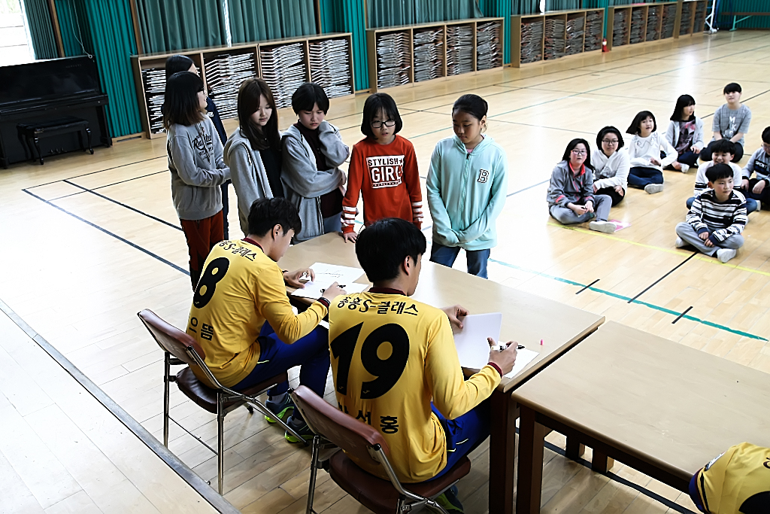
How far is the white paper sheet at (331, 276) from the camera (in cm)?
268.4
